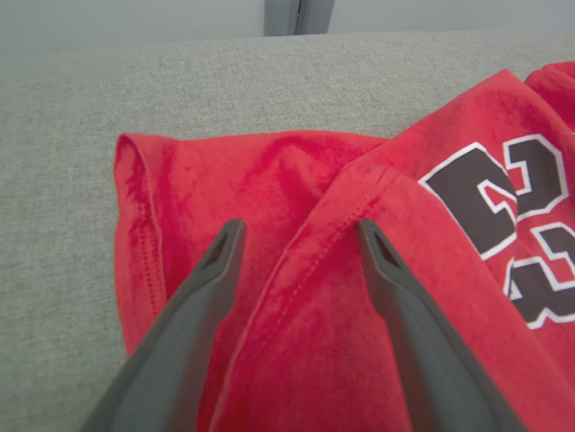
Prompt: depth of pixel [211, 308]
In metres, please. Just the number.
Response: 0.075

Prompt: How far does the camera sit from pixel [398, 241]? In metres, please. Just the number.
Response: 0.109

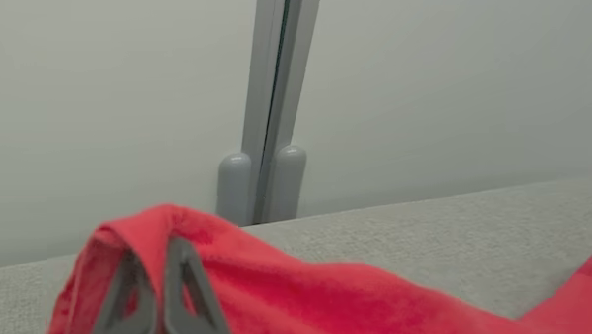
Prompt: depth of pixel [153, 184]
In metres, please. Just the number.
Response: 0.559

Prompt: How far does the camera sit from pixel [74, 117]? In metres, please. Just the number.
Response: 0.472

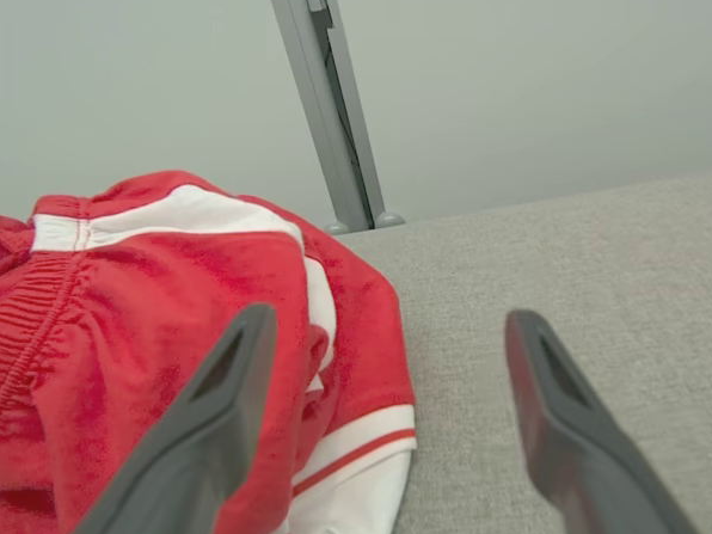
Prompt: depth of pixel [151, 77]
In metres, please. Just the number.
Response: 0.684

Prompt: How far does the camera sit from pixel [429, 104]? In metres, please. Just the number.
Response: 0.662

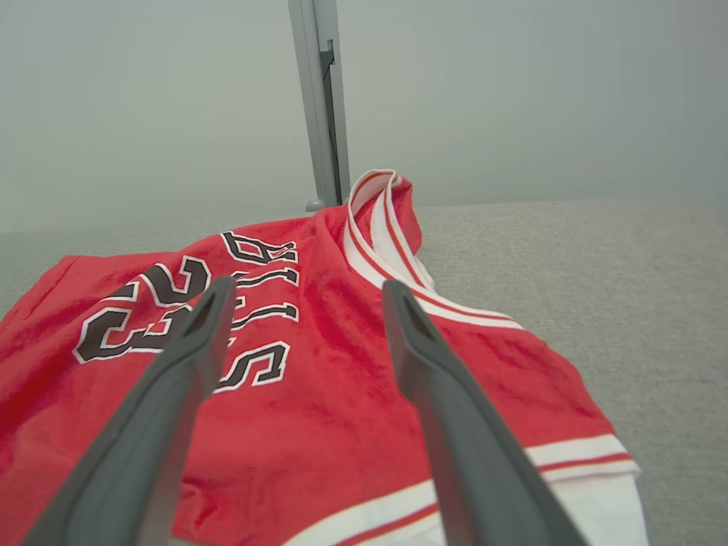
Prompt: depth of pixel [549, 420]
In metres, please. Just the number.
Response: 0.179

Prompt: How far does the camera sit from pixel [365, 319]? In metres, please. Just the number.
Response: 0.212

